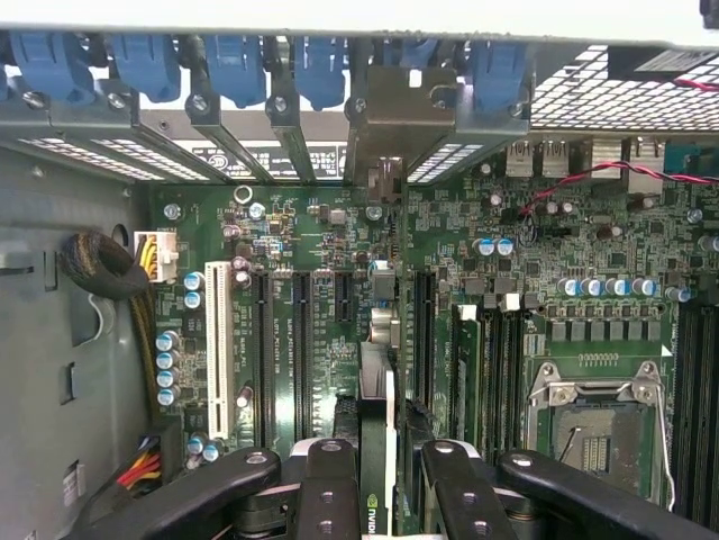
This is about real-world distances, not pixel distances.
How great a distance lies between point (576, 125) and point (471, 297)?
0.303 feet

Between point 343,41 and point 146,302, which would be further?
point 146,302

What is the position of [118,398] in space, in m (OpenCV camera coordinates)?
(-0.109, 0.056, 0.199)

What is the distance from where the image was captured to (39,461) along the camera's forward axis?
0.148 m

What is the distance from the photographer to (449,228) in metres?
0.226

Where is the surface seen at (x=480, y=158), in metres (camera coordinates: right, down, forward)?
(0.042, -0.040, 0.152)

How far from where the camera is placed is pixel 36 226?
14.6 cm

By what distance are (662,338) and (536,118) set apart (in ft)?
0.478

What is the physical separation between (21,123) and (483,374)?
0.212 metres

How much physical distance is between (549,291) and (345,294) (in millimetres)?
107

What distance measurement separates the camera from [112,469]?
193mm

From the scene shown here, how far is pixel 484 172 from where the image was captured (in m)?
0.219

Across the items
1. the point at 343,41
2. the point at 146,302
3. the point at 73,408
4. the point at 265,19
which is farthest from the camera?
the point at 146,302

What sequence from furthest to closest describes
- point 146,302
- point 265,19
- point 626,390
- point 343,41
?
point 626,390
point 146,302
point 343,41
point 265,19

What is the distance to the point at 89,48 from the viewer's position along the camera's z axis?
0.104m

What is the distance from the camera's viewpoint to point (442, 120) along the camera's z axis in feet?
0.372

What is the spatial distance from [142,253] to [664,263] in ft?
0.853

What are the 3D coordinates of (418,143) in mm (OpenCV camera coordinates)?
(18, -39, 131)

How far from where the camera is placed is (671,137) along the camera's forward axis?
0.647 ft

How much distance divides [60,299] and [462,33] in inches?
6.29

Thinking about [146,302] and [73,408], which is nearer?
[73,408]

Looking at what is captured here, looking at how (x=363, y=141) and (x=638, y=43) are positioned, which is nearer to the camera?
(x=638, y=43)

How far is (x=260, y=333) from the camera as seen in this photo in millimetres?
223
